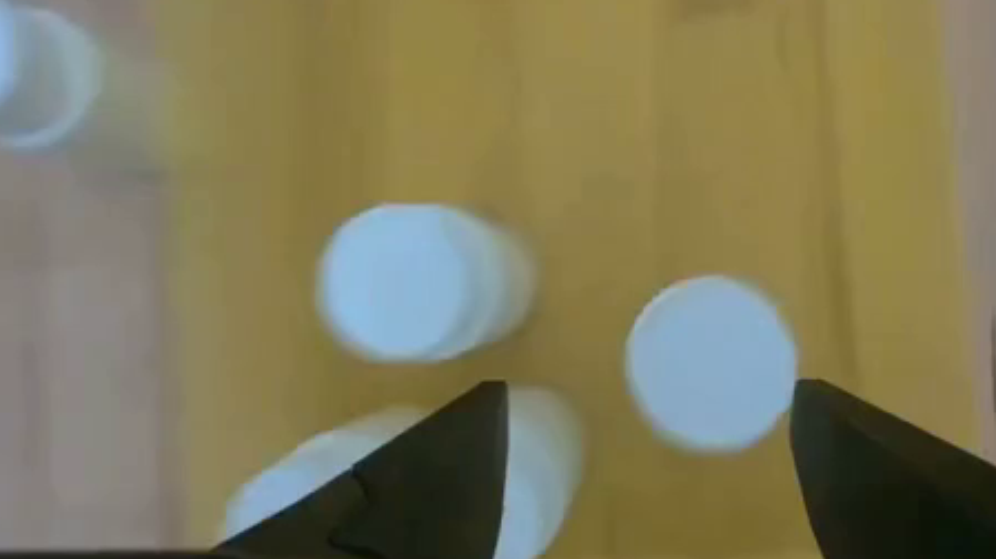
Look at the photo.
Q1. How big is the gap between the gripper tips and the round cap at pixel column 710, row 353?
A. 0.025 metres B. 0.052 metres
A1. B.

